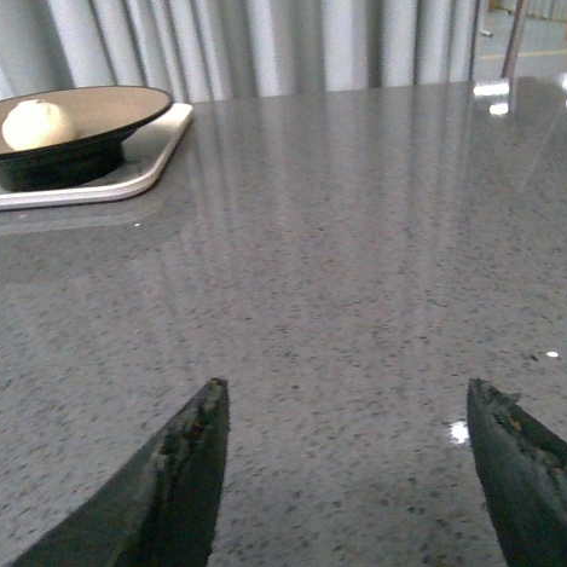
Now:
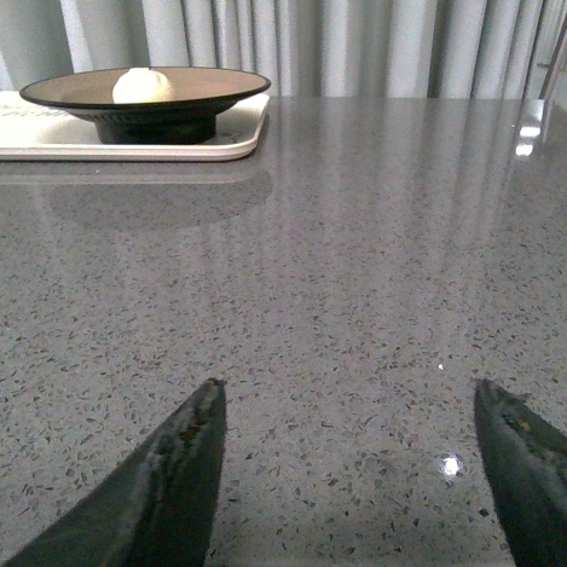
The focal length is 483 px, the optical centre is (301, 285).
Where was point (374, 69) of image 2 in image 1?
[310, 61]
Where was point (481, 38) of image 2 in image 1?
[419, 18]
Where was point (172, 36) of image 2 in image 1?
[89, 48]
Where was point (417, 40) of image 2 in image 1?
[349, 28]
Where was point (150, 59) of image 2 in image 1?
[72, 73]
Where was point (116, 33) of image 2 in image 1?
[32, 48]
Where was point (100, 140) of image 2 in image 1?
out of view
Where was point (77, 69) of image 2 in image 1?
out of view
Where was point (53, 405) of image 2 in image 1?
out of view
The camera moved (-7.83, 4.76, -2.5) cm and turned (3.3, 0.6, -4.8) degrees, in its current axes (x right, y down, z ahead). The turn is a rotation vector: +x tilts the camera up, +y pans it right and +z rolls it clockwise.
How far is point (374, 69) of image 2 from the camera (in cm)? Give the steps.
Match in image 1: (310, 61)
Lens distortion: small
Without the rotation = (310, 61) rotated by (-3.3, -0.6, 4.8) degrees = (322, 95)
Shift in x = 322 - 374 = -52 px
Pixels from centre = 322 - 301 = 21 px
Depth = (focal length · move right - pixels from centre · move ahead) / shift = (483 · (-7.83) - 21 · (-2.5)) / (-52) = (-3781.89 - (-52.5)) / (-52) = -3729.39 / (-52) = 71.7 cm
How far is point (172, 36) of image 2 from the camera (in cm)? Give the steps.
Match in image 1: (89, 48)
Lens distortion: small
Without the rotation = (89, 48) rotated by (-3.3, -0.6, 4.8) degrees = (108, 64)
Shift in x = 108 - 172 = -64 px
Pixels from centre = 108 - 301 = -193 px
Depth = (focal length · move right - pixels from centre · move ahead) / shift = (483 · (-7.83) - (-193) · (-2.5)) / (-64) = (-3781.89 - 482.5) / (-64) = -4264.39 / (-64) = 66.6 cm
